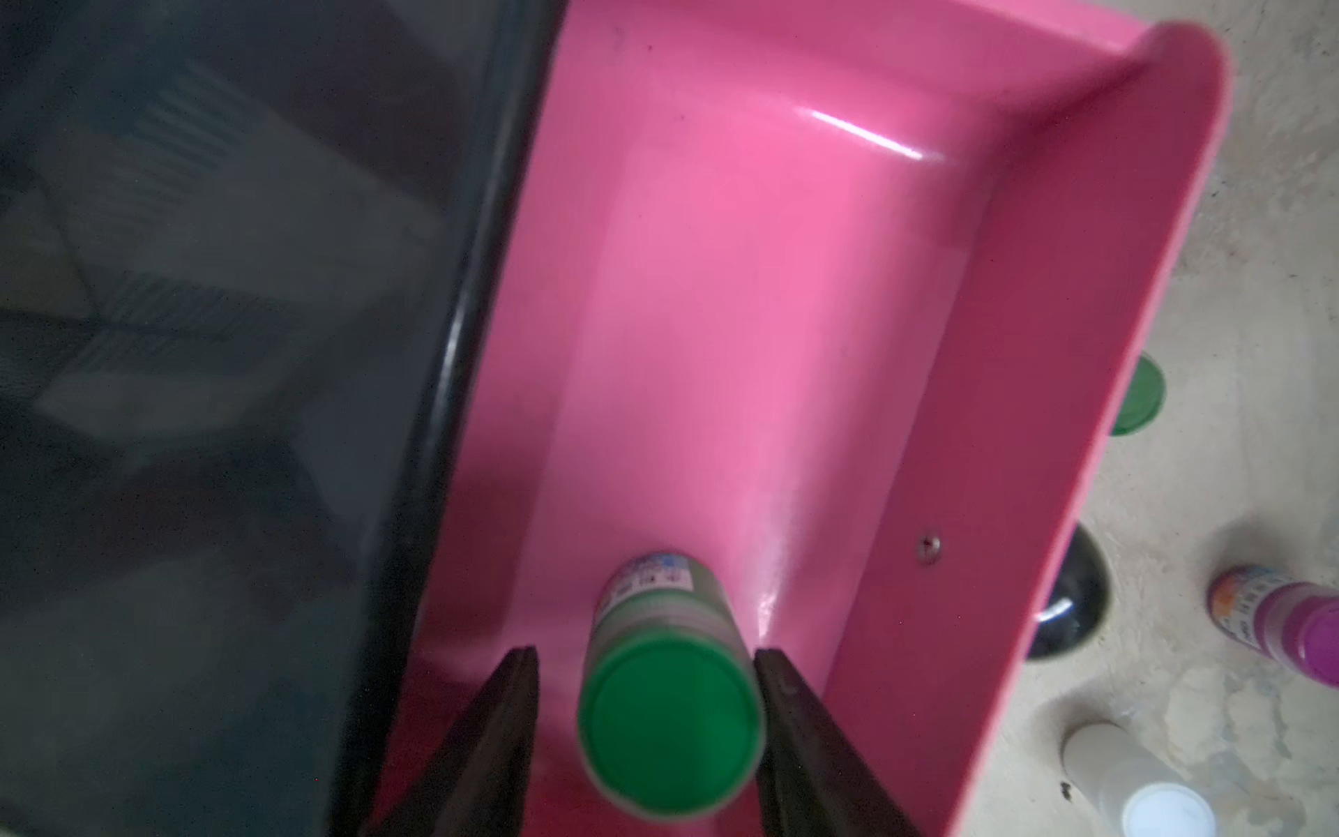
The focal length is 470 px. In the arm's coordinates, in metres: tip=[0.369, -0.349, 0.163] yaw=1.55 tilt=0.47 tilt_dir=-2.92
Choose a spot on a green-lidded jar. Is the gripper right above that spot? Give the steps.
Green-lidded jar: at (671, 702)
Where the gripper would land: (649, 671)
Error right in the image ≈ 0.006 m
Error up in the image ≈ 0.006 m, after correcting for the viewing angle (in raw pixels, the point is below the landing spot)
Image right, in the arm's axes = (cos(yaw), sin(yaw)) = (cos(1.55), sin(1.55)) = (0.021, 1.000)
Image up, in the arm's axes = (-sin(yaw), cos(yaw)) = (-1.000, 0.021)
Move = error right × image right + error up × image up = 0.006 × (0.021, 1.000) + 0.006 × (-1.000, 0.021) = (-0.006, 0.006) m
New position = tip + move = (0.369, -0.349) + (-0.006, 0.006) = (0.363, -0.343) m
Distance to move = √((-0.006)² + 0.006²) = 0.008 m
Lined up (within 0.02 m)? 0.008 < 0.02, so yes
